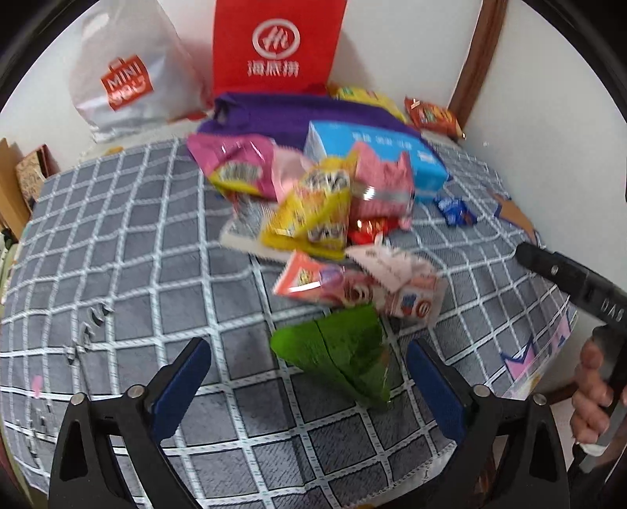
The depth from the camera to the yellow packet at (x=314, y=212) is 16cm.
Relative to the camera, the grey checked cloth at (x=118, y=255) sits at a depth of 17cm.
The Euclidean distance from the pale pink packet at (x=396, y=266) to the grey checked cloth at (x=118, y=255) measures 24cm.
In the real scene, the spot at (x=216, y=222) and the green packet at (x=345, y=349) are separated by 16cm, point to point.
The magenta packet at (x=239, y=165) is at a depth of 19cm.
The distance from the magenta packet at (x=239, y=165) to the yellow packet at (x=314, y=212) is 9cm.
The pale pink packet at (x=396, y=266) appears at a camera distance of 17cm.
